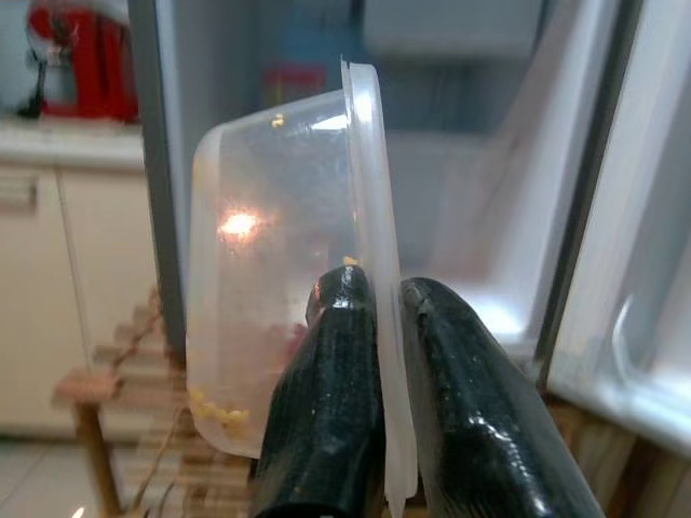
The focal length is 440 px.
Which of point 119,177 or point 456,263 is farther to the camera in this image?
point 119,177

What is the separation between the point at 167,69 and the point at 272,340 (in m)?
0.33

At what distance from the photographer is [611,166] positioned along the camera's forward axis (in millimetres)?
340

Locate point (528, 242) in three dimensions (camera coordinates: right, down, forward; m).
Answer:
(0.191, -0.012, 0.457)

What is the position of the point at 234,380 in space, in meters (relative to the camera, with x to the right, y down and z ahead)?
(-0.033, 0.037, 0.129)

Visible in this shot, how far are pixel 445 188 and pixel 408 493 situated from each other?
53.5 centimetres

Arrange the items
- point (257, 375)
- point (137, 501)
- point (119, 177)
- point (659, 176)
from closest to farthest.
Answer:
point (257, 375) → point (659, 176) → point (137, 501) → point (119, 177)

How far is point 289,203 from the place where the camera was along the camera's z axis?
13.7 cm

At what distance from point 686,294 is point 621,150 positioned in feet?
0.39

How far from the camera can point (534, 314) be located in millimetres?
441

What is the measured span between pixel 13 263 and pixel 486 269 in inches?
37.18

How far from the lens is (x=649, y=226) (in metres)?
0.31

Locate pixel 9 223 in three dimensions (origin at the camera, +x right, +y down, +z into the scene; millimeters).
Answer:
(-687, -61, 888)

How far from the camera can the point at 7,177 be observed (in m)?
0.86

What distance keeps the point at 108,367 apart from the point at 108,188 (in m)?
0.53

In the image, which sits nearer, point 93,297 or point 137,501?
point 137,501

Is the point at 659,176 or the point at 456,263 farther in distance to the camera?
the point at 456,263

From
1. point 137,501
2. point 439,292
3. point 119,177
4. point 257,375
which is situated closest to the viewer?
point 439,292

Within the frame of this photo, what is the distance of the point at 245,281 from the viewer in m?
0.14

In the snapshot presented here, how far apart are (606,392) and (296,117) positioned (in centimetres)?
31.9

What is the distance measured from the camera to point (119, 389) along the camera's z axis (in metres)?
0.43

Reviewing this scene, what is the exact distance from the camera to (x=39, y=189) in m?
0.87

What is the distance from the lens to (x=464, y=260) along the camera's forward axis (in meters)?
0.60
